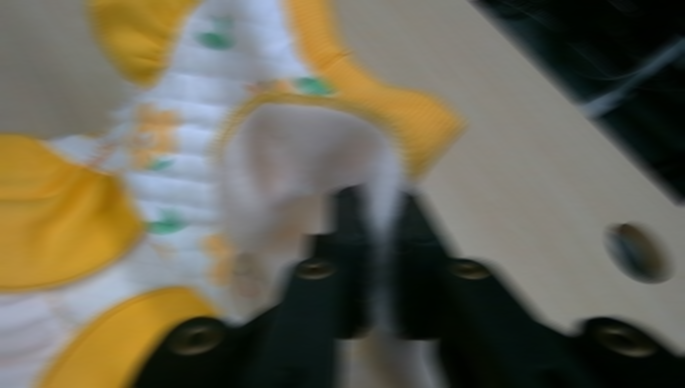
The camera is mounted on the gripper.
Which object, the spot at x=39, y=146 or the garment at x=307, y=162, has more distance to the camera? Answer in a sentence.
I'd go with the spot at x=39, y=146.

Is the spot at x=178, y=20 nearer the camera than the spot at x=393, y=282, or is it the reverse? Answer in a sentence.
The spot at x=393, y=282 sits closer.

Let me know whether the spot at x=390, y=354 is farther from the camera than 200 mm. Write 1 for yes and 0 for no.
0

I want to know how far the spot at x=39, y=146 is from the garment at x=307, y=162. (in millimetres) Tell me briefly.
Straight line: 199 mm.

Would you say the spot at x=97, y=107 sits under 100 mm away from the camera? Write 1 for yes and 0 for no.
0

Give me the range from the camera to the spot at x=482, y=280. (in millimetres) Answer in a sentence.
It's roughly 67 mm from the lens.

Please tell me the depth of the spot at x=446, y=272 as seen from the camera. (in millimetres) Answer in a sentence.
That's 70 mm.

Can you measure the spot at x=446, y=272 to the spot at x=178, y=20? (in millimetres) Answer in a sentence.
It comes to 149 mm.

